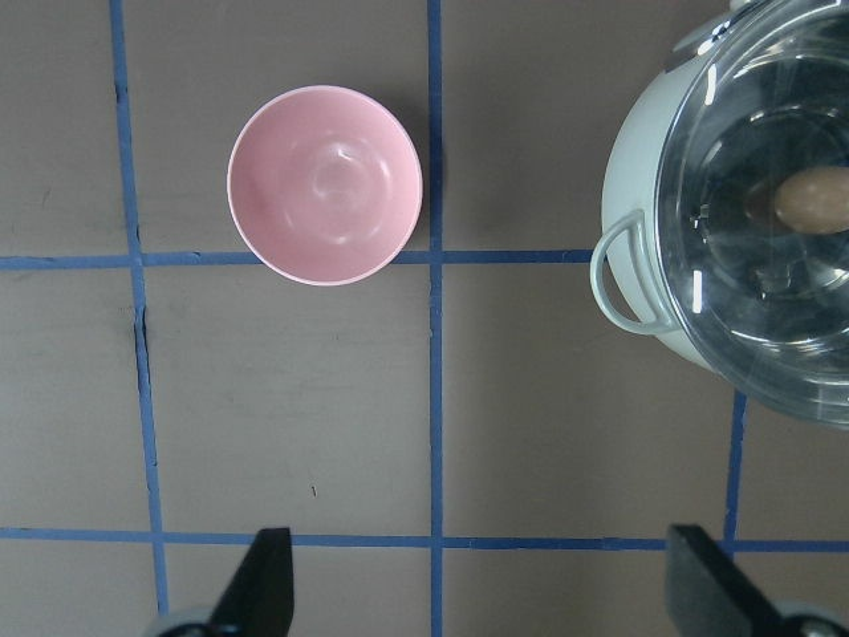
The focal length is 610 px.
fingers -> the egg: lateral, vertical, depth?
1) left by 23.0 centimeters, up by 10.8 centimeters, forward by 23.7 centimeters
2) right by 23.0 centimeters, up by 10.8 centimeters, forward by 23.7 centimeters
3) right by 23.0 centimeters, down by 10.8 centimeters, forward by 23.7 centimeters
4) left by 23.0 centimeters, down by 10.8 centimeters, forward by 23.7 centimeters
2
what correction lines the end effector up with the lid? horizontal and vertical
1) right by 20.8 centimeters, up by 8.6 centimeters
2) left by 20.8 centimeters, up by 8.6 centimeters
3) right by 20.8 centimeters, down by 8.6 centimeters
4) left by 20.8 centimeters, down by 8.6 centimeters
1
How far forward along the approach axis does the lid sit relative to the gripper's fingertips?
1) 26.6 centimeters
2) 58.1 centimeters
1
